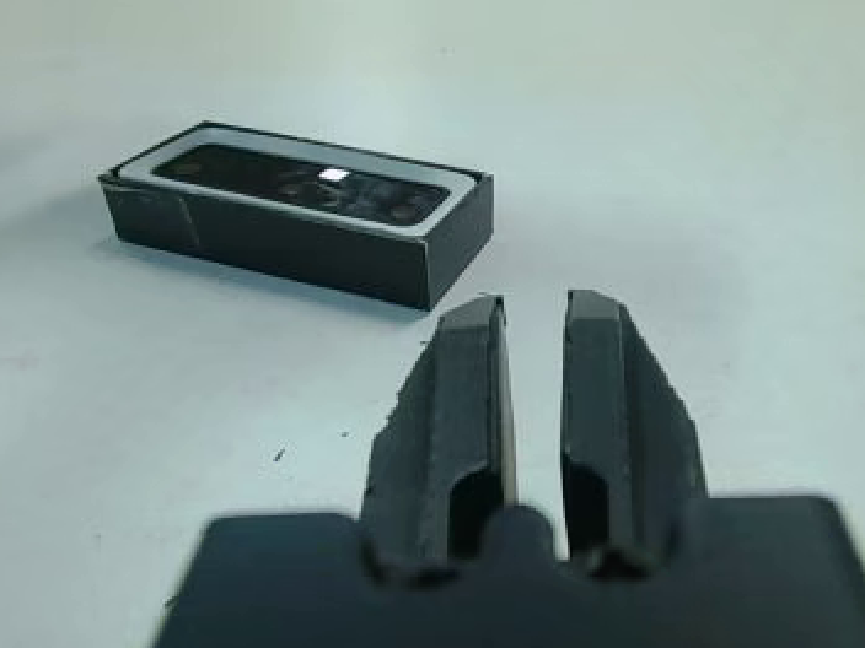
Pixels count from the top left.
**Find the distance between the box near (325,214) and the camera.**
20.9 centimeters

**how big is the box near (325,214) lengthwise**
11.7 centimeters

